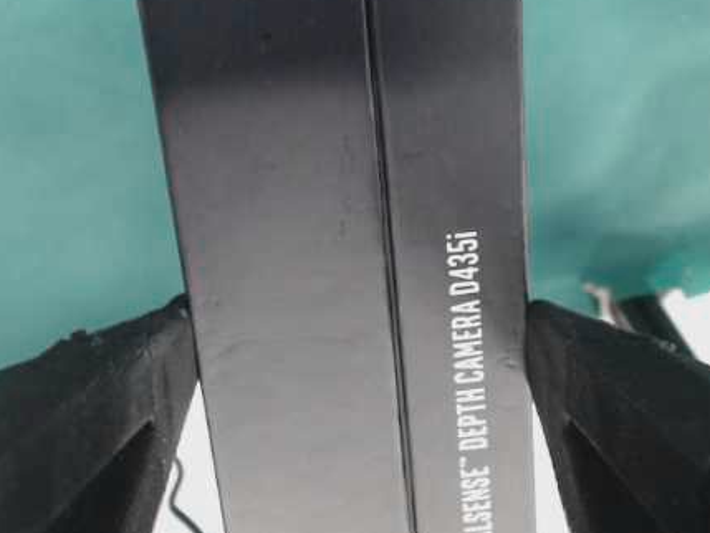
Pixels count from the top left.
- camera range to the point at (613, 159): 19.5 inches
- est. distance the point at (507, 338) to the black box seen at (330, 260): 1.2 inches
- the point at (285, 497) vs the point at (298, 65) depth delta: 0.9 inches
